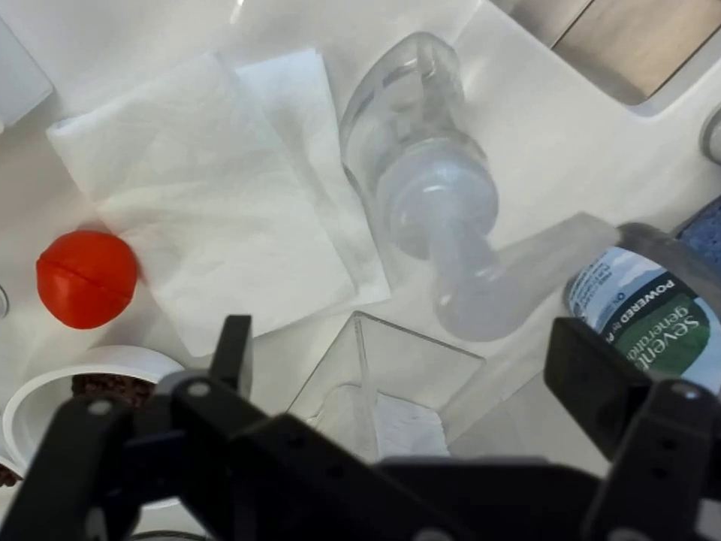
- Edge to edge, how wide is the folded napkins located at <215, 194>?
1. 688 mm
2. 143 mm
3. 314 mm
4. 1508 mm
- 2
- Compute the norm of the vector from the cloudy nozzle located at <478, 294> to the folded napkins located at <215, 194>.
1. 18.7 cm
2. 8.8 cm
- 1
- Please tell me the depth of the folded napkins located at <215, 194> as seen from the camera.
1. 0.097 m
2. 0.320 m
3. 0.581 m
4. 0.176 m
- 2
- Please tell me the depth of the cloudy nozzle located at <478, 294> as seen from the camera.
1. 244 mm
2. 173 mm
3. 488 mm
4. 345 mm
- 2
